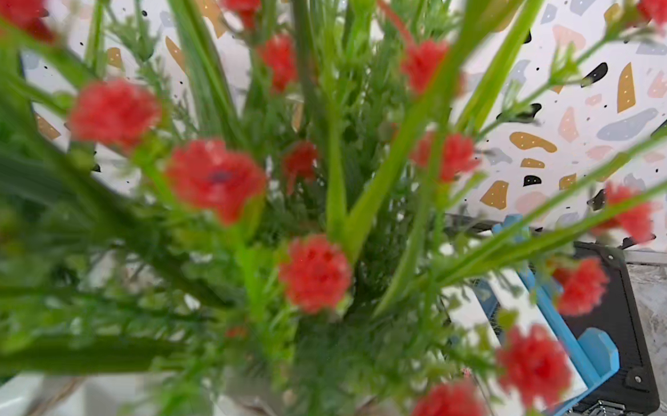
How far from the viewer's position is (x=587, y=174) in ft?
1.557

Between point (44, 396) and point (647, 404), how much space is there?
49.6 cm

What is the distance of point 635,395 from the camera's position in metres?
0.358

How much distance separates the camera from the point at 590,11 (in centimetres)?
35.2

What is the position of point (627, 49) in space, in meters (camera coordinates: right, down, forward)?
(0.308, -0.155, 0.367)

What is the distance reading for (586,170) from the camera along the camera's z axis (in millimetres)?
475

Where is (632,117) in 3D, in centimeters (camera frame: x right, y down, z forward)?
(35.5, -10.1, 41.4)

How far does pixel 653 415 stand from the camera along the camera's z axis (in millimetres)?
396

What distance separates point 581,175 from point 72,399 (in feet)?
1.822

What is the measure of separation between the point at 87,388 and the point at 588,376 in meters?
0.212

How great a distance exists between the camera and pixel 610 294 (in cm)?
43.6

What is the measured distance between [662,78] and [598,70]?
7.2 centimetres

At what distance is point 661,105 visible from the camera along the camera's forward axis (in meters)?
0.397

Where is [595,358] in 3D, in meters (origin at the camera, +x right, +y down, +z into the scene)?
(0.133, 0.072, 0.175)

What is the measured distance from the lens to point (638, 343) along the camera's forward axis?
0.395 metres

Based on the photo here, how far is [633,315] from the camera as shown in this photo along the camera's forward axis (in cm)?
41.7
